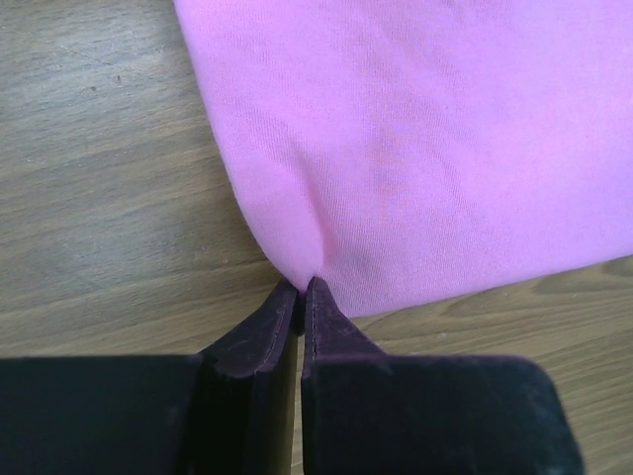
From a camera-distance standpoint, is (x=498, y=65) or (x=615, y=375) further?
(x=615, y=375)

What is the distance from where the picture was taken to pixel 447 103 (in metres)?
0.126

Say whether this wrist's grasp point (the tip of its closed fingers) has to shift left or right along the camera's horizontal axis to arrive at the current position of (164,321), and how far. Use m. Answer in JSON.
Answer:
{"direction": "left", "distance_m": 0.053}

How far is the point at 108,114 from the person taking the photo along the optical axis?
0.116 meters

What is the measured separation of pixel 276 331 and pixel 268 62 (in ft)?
0.250

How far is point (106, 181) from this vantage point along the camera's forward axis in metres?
0.123

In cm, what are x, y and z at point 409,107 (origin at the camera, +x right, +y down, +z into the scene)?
(2.9, -4.4, 12.4)

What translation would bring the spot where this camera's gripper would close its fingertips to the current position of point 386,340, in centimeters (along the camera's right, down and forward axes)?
(3.6, 2.7, 2.3)

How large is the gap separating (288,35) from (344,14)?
0.67 inches

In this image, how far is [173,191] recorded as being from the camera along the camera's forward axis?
12.9cm

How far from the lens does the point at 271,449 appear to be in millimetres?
73

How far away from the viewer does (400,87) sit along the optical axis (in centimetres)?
12.1

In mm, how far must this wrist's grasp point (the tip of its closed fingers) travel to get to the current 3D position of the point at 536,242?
92

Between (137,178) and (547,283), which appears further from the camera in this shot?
(547,283)

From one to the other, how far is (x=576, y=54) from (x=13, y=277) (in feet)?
0.667

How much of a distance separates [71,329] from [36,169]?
0.195 feet

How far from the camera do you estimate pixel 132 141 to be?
0.120 m

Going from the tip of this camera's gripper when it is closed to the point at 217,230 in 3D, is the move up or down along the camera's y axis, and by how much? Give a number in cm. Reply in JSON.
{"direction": "up", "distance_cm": 2.1}

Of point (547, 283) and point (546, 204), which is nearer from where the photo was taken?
point (546, 204)

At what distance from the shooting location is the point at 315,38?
0.364 ft

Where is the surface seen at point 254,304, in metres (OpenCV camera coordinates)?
(-0.025, 0.024, 0.152)

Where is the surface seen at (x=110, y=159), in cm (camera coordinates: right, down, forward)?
(-6.6, -2.6, 12.1)

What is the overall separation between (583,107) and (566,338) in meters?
0.118

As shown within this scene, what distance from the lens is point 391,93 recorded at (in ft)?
0.398

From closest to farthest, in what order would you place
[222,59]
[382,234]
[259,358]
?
1. [259,358]
2. [222,59]
3. [382,234]

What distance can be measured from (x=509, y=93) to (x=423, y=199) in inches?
1.75

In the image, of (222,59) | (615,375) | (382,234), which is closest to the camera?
(222,59)
